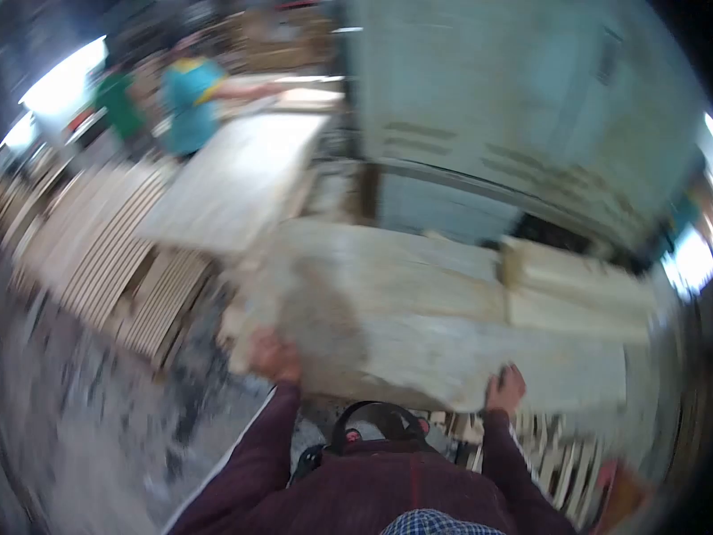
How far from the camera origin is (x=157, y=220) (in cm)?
96.0

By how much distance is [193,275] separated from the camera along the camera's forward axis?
1.335m

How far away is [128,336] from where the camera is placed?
3.389 feet

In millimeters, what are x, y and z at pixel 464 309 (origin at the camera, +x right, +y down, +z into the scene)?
(283, 107, 673)

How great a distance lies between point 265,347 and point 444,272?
1.658 feet

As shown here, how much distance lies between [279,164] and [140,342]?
4.012 ft

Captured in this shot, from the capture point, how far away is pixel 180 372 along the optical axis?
4.301ft

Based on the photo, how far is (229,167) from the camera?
0.957 m

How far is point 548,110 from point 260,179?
90.8cm

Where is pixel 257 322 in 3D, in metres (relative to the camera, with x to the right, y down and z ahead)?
(-0.238, 0.135, 0.628)

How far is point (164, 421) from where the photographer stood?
1.153 meters

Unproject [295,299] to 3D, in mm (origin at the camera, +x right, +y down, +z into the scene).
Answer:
(-154, 82, 685)

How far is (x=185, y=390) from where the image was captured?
4.163 feet

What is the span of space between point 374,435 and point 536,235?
112.1 cm

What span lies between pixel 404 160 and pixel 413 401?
0.634 m

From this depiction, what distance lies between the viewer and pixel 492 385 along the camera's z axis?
0.559 m

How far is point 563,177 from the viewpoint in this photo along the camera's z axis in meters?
0.555

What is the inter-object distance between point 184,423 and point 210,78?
2.028 metres
